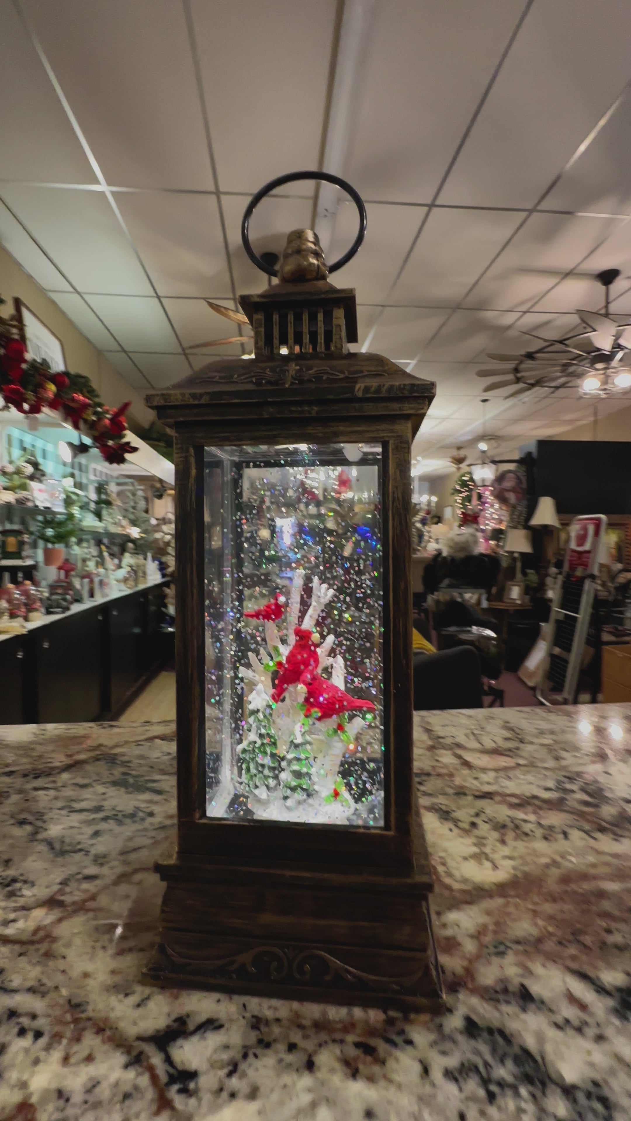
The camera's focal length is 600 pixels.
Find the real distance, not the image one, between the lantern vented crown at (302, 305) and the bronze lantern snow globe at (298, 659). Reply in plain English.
Going straight from the lantern vented crown at (302, 305) to the bronze lantern snow globe at (298, 659) covers 12.3 cm.
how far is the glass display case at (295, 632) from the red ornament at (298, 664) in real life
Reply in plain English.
The distance from the red ornament at (298, 664) to the glass display case at (295, 632) is 1.1 cm.
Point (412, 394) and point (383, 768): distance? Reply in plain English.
distance from point (412, 394) to point (383, 768) is roughly 12.1 cm
